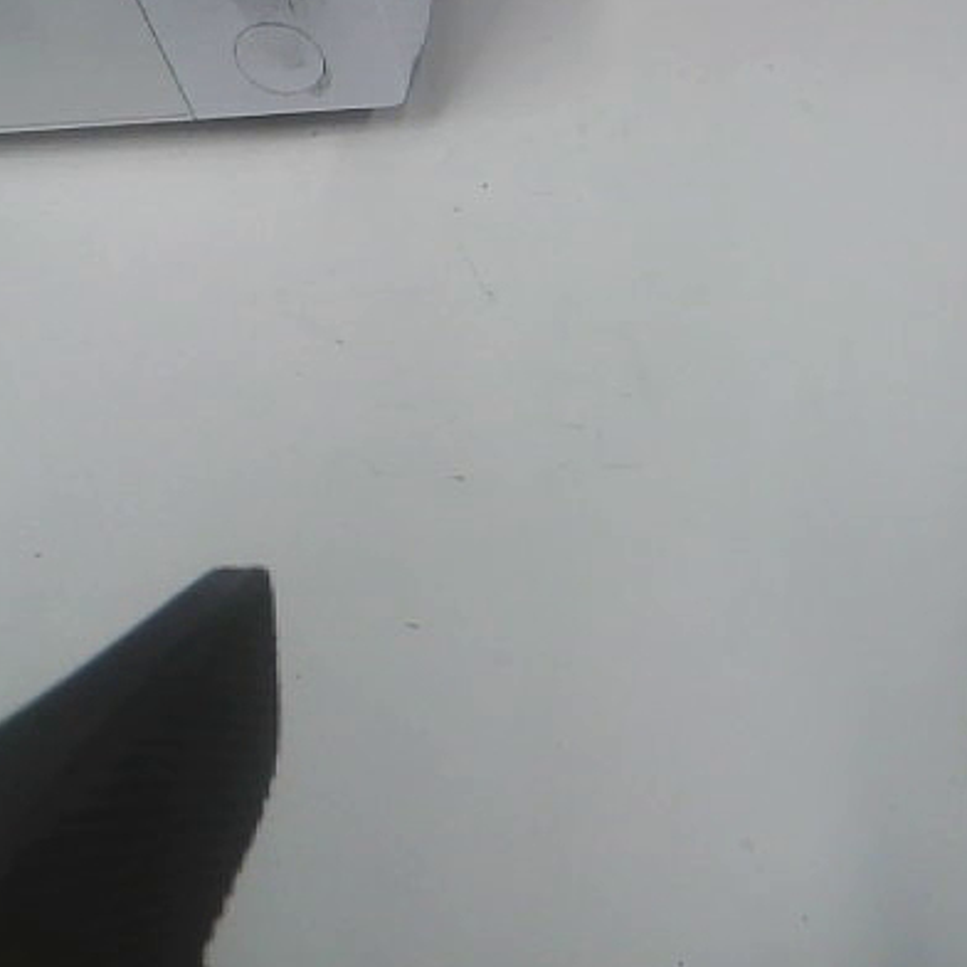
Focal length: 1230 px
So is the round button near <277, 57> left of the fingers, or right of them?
Should be left.
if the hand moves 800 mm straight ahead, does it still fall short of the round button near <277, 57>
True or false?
false
